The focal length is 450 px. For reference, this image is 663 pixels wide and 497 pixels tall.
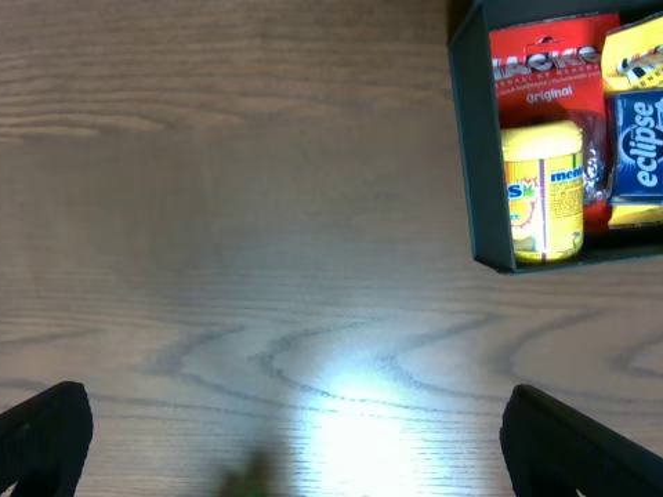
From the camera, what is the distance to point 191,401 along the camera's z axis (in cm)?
40.9

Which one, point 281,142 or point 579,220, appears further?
point 281,142

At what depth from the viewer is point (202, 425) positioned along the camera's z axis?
411 mm

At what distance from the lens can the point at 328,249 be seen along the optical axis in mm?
393

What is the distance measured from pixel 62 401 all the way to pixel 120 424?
386 mm

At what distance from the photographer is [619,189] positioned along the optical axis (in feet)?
1.03

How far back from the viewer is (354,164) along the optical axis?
1.266 feet

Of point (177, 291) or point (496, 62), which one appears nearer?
point (496, 62)

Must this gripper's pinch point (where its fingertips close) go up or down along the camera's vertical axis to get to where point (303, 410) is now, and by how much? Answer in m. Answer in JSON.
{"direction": "down", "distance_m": 0.114}

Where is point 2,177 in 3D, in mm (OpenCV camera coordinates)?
(-308, -67, 391)

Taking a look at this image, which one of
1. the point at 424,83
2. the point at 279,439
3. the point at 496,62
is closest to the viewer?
the point at 496,62

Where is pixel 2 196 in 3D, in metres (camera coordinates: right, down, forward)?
(-0.309, -0.049, 0.393)

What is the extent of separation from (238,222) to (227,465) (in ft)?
0.75

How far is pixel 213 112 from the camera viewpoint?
0.38 meters

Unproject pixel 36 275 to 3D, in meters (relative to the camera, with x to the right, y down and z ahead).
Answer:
(-0.279, 0.026, 0.399)

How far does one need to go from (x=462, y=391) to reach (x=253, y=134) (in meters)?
0.29

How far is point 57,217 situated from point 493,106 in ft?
1.24

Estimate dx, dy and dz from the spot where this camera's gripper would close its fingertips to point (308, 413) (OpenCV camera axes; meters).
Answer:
(-0.012, 0.117, 0.313)

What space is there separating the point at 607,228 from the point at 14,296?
1.685 ft

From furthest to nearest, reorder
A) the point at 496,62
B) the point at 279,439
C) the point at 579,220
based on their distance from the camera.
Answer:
the point at 279,439, the point at 496,62, the point at 579,220

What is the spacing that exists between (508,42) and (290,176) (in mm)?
195

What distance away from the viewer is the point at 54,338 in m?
0.41

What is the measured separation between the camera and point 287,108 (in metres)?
0.38

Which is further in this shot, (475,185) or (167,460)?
(167,460)

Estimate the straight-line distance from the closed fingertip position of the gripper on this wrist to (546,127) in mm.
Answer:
280

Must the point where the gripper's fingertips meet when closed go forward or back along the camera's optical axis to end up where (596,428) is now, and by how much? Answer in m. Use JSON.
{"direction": "back", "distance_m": 0.019}

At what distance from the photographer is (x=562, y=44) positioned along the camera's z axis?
1.124 ft
